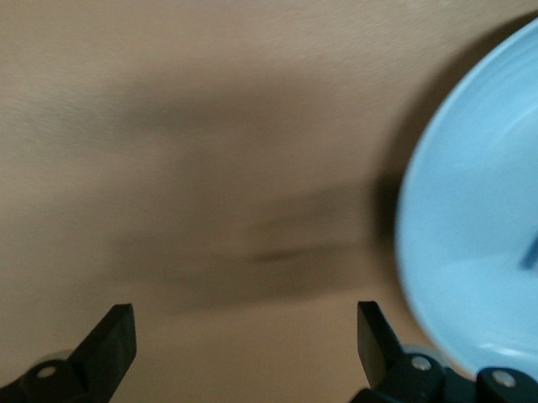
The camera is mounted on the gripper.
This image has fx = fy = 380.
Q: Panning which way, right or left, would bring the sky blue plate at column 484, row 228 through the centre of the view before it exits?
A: right
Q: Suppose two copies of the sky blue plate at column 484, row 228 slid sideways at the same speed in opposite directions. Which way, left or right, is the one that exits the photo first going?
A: right
